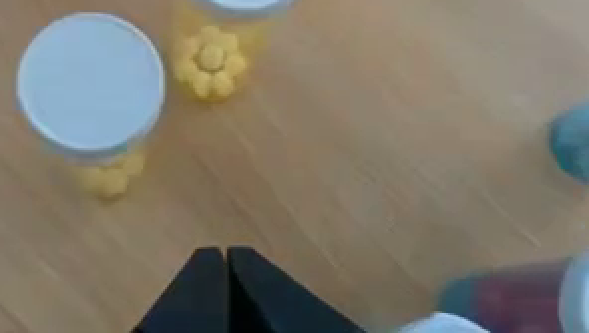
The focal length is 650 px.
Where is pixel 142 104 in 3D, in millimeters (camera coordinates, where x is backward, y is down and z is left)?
(-111, -11, 27)

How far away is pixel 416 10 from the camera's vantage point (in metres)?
0.199

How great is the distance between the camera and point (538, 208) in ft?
0.635

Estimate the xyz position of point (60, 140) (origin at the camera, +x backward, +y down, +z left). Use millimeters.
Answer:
(-106, -4, 40)

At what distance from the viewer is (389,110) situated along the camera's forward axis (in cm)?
19.1

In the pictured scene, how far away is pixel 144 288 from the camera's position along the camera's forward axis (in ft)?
0.535

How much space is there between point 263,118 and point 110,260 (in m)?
0.057

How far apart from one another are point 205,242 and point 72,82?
0.072 meters

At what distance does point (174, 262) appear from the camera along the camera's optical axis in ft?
0.546

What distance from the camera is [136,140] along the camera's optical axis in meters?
0.112

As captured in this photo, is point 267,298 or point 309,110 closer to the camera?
point 267,298

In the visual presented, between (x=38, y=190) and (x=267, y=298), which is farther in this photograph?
(x=38, y=190)

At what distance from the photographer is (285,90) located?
18.5 cm

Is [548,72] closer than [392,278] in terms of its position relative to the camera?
No

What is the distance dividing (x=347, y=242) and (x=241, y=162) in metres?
0.036

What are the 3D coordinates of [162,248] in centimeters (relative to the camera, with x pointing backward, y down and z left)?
(-16.6, 2.1, 3.5)

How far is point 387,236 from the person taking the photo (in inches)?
7.21

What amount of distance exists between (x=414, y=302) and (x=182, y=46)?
9.1cm

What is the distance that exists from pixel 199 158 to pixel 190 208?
1.4 centimetres

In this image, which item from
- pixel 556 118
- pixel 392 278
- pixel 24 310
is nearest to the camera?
pixel 24 310

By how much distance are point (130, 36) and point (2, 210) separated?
0.074 metres

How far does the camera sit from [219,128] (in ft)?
0.584

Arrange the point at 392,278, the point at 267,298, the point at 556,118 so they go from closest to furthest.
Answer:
the point at 267,298
the point at 392,278
the point at 556,118
